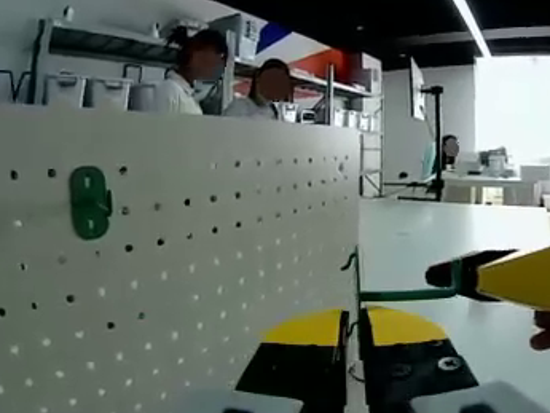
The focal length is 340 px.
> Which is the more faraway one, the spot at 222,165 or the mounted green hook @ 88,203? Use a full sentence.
Depth comparison of the spot at 222,165 and the mounted green hook @ 88,203: the farther is the spot at 222,165.
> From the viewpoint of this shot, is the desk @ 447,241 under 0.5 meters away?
Nope
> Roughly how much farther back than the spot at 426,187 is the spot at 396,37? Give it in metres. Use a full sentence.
In this image, the spot at 396,37 is behind the spot at 426,187 by roughly 2.29 meters.
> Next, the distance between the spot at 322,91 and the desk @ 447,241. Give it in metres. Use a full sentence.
The estimated distance from the desk @ 447,241 to the spot at 322,91 is 2.82 meters.
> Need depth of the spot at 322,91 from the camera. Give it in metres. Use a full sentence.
In this image, the depth of the spot at 322,91 is roughly 3.53 meters.
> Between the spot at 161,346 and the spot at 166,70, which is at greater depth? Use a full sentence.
As for the spot at 161,346 and the spot at 166,70, the farther away is the spot at 166,70.
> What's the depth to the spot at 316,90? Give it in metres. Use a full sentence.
The spot at 316,90 sits 3.52 meters from the camera.
